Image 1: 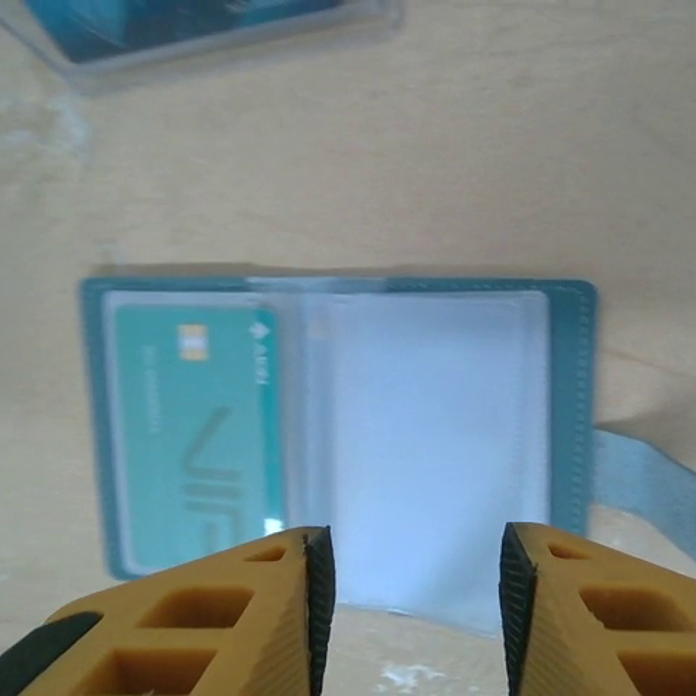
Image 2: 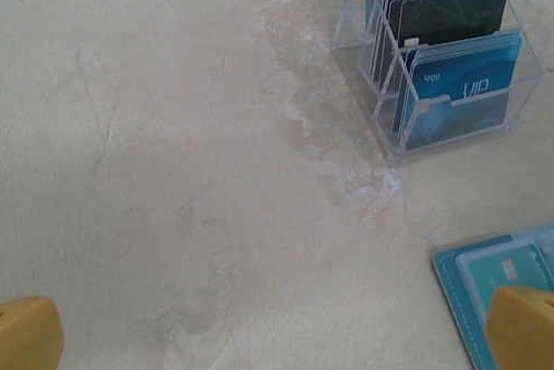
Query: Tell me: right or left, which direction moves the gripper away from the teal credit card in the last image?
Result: Left.
